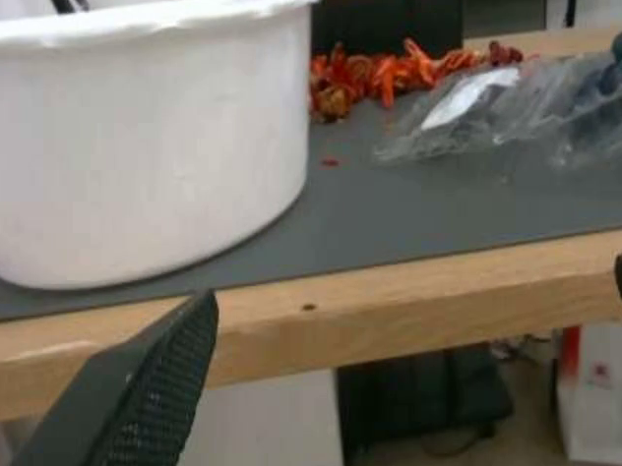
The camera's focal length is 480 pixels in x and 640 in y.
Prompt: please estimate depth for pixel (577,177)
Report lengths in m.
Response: 0.278 metres

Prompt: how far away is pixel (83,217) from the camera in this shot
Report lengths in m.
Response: 0.230 metres

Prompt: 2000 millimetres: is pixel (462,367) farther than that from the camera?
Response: Nope

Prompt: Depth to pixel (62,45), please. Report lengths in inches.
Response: 7.5 inches

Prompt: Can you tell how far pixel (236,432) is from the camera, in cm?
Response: 107.7 centimetres

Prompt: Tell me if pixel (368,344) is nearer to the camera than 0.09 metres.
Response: Nope

